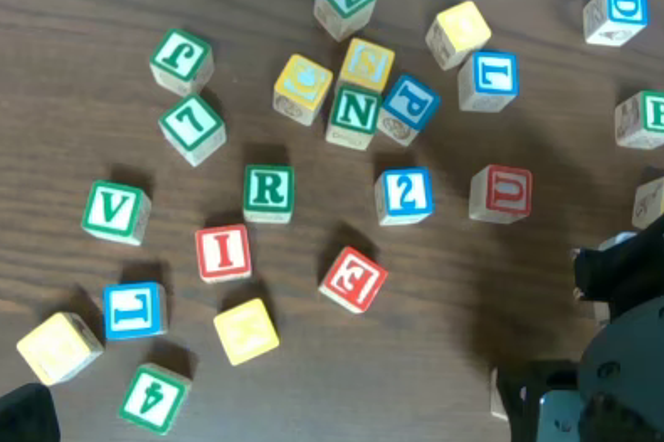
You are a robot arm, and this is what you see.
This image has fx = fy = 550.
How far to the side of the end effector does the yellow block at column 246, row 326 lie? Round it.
0.04m left
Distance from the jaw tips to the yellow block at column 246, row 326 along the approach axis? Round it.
0.19m
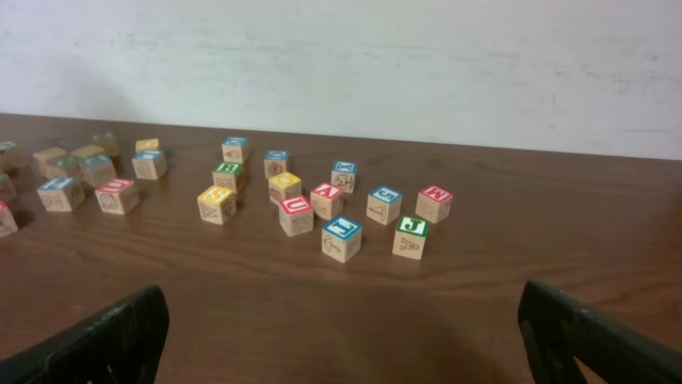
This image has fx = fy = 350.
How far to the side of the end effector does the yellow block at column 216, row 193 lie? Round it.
0.14m left
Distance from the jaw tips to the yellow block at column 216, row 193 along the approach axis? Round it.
0.28m
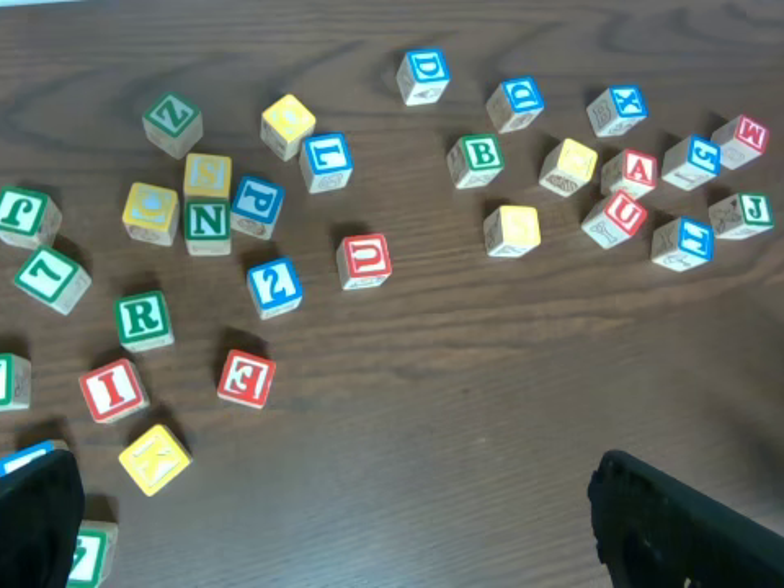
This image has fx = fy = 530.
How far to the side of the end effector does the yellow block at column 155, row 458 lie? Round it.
0.10m left
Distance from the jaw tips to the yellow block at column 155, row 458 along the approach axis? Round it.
0.17m
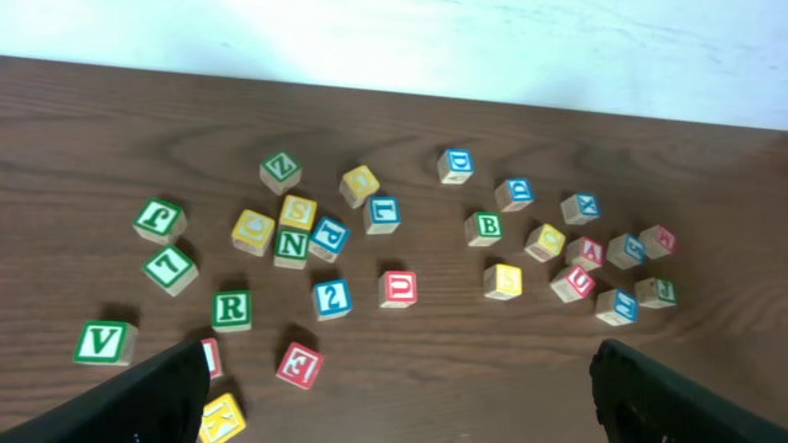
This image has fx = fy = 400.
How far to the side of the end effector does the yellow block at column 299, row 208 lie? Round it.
0.09m left
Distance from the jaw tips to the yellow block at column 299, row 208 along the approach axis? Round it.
0.28m
